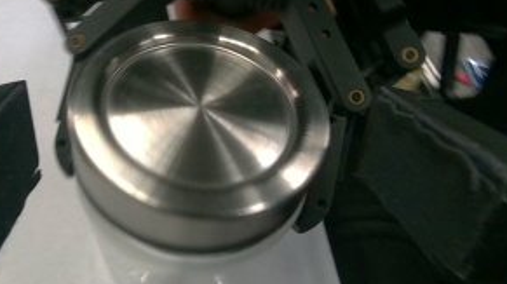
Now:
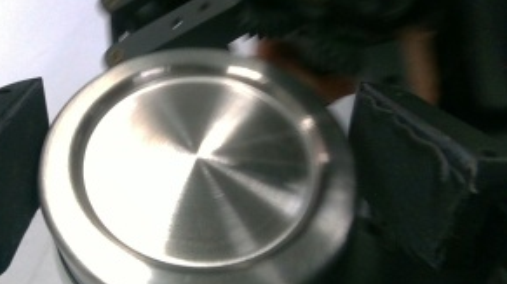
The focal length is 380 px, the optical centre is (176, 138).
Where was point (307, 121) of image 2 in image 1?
moved
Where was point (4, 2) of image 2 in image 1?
out of view
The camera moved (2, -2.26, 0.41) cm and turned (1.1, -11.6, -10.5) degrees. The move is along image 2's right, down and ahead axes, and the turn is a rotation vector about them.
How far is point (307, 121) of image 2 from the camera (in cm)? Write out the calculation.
Same point in image 1: it moved, so can't triangulate
Depth by eye ≈ 8.9 cm
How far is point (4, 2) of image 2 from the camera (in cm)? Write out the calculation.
Same point in image 1: out of view, so can't triangulate
Depth by eye ≈ 40.9 cm
